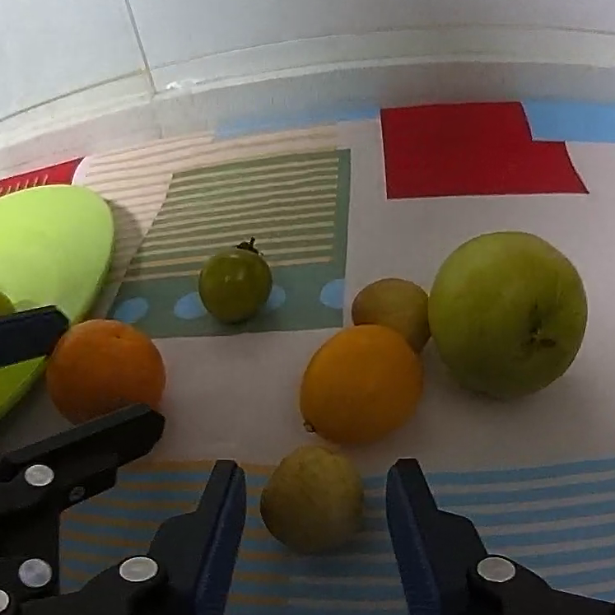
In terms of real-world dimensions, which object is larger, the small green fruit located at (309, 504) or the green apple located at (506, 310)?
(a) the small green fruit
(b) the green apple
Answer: b
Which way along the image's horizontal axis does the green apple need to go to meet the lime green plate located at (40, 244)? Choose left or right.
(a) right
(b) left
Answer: b
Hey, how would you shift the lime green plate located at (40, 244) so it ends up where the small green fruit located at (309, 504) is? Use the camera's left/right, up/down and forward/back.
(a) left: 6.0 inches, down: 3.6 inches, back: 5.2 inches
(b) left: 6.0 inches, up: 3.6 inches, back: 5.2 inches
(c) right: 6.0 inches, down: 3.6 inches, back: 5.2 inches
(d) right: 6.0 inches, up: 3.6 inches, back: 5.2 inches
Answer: c
